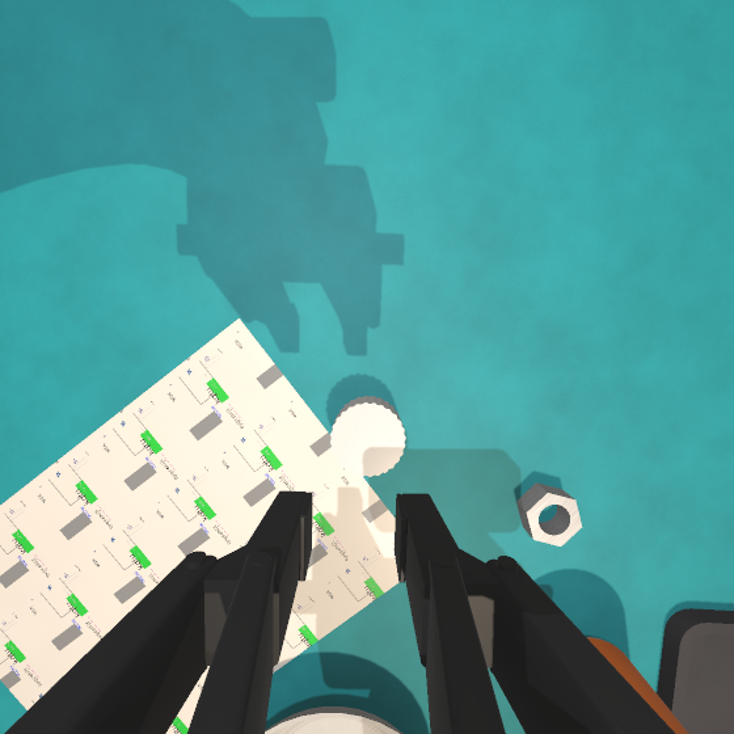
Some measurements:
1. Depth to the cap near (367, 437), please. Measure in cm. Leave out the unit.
22.5
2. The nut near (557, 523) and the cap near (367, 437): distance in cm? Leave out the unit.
14.3
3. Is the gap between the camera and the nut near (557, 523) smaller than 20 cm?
no
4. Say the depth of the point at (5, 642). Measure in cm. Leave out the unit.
26.6
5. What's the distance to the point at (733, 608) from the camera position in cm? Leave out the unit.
26.0
